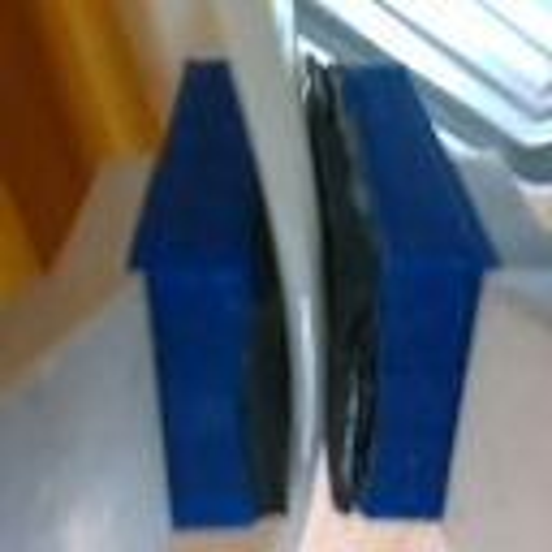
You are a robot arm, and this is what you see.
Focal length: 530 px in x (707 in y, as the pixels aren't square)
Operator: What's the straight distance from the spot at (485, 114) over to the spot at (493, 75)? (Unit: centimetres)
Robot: 1.6 cm.
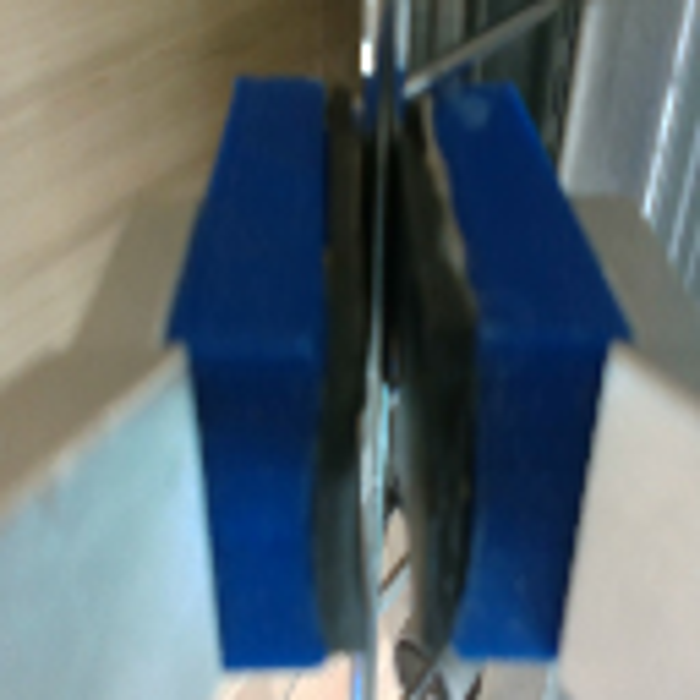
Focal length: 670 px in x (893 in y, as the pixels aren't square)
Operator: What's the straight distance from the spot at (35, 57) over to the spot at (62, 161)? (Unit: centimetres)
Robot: 1.6 cm.
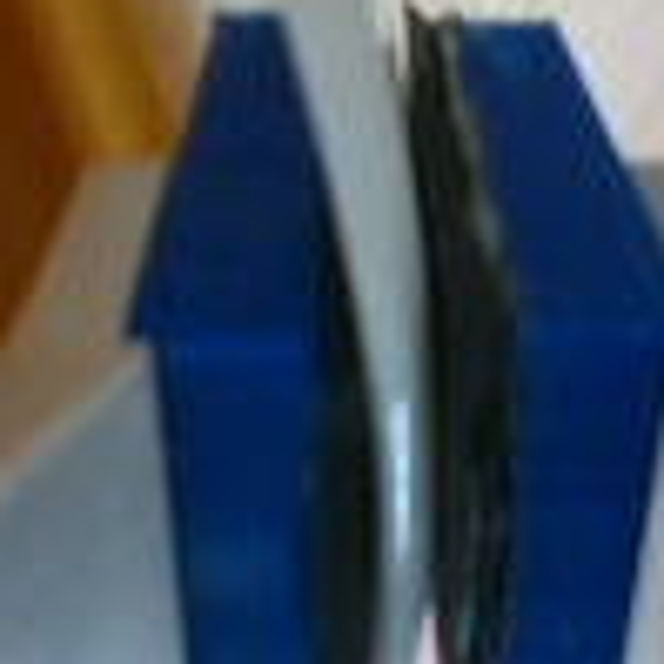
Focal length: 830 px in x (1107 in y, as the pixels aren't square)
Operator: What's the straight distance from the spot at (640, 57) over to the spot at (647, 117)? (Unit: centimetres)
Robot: 2.0 cm.
